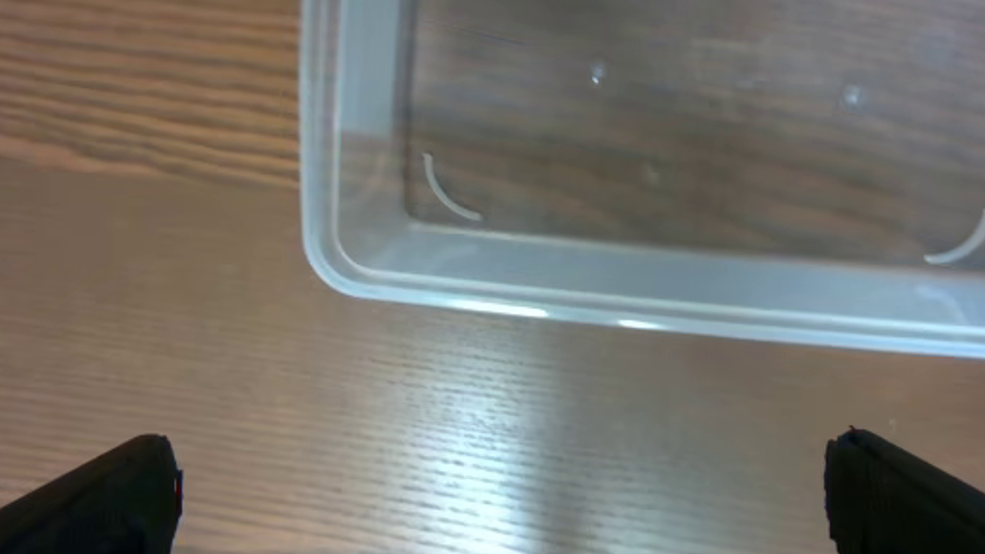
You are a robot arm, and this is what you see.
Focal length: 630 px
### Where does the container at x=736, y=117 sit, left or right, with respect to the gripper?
Right

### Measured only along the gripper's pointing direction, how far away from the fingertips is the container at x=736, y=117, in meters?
0.217 m

